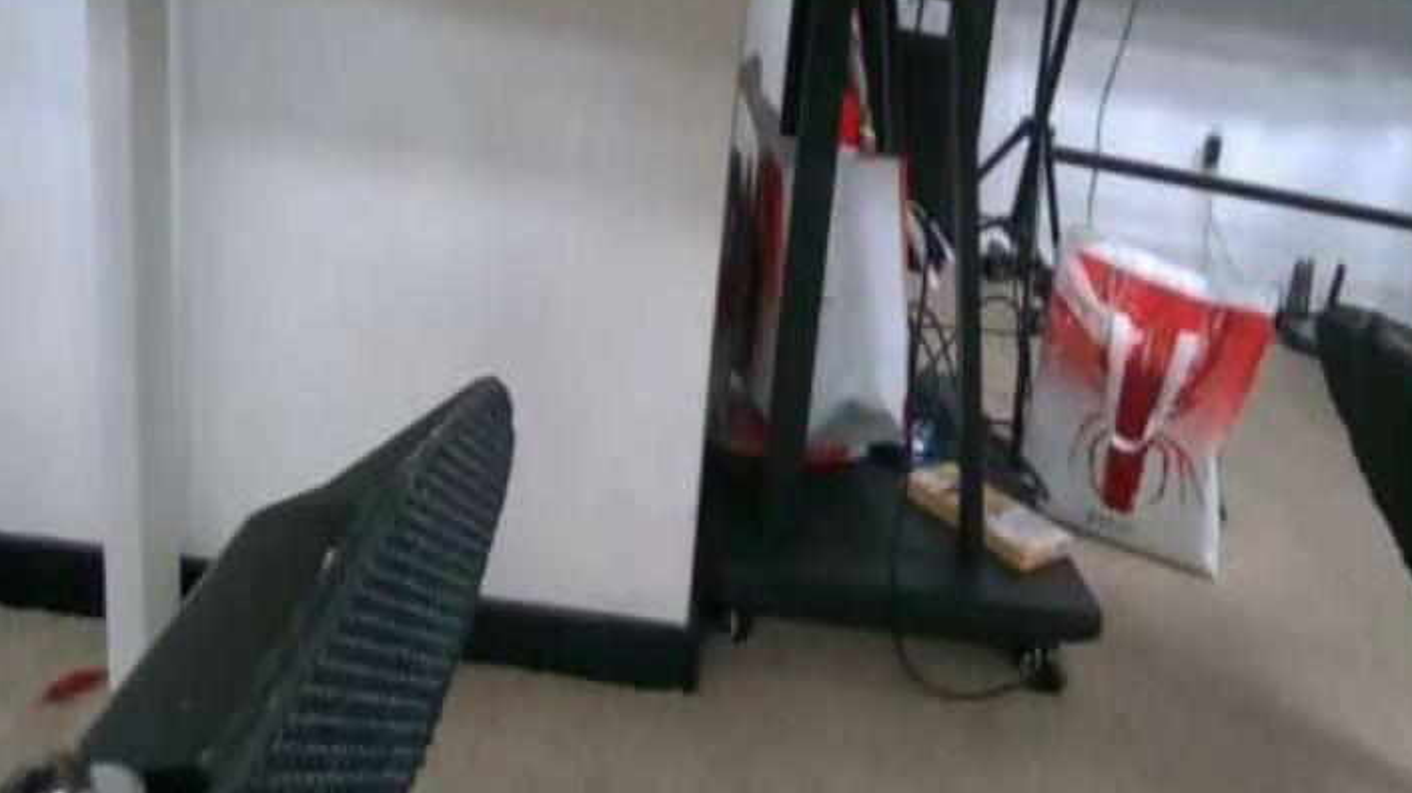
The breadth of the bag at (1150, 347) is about 0.9ft.
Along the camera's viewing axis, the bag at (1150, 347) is 4.3ft out.
